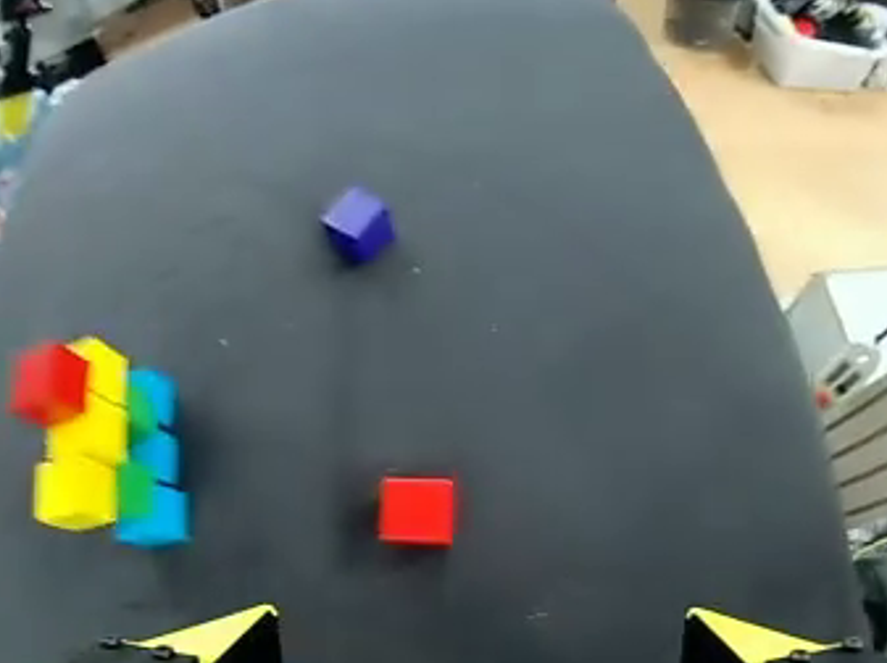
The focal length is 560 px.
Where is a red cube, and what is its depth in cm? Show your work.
Position in the image: (419, 506)
Edges: (379, 508), (453, 513)
Span in pixels = sqrt((453 - 379)^2 + (513 - 508)^2) = 74 px
Actual span ≈ 3.5 cm
Depth = focal length * actual span / span in pixels = 560 * 3.5 / 74 = 26.5 cm
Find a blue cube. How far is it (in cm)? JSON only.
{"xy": [361, 230], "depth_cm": 31.0}
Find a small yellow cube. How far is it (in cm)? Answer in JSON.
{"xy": [98, 435], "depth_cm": 23.1}
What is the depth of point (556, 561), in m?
0.27
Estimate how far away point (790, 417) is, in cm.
28.1
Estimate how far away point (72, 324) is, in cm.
35.3
